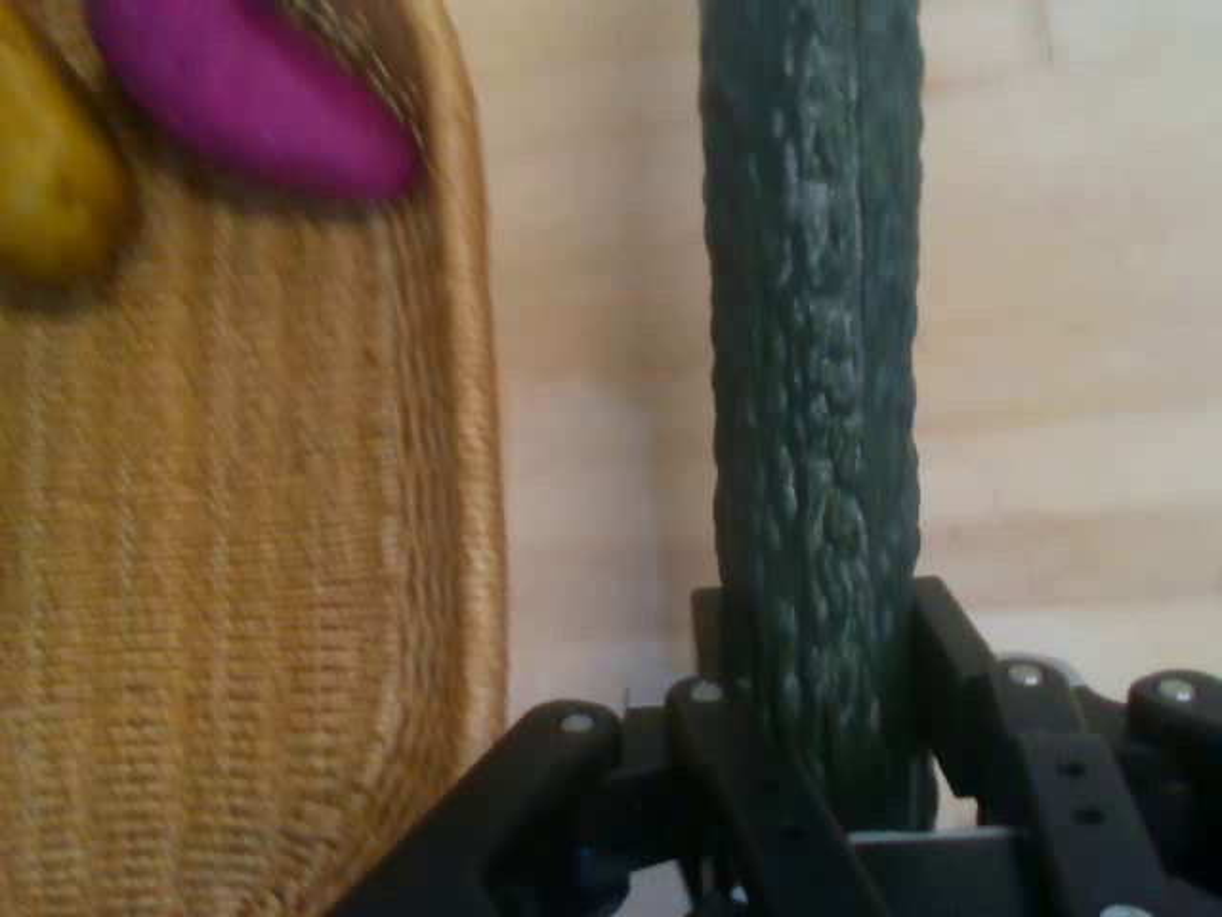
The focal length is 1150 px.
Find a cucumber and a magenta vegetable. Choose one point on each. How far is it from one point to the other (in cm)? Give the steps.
Cucumber: at (812, 81), depth ≈ 15.7 cm
Magenta vegetable: at (222, 71), depth ≈ 30.5 cm
Offset in the image plane ≈ 13.8 cm
Depth offset = 30.5 - 15.7 = 14.8 cm
Total distance = √(offset in the image plane² + depth offset²) = √(13.8² + 14.8²) = 20.2 cm
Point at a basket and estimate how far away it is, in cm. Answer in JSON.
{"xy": [252, 558], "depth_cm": 32.5}
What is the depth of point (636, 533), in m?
0.310
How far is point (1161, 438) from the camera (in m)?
0.292
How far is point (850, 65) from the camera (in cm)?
15.9
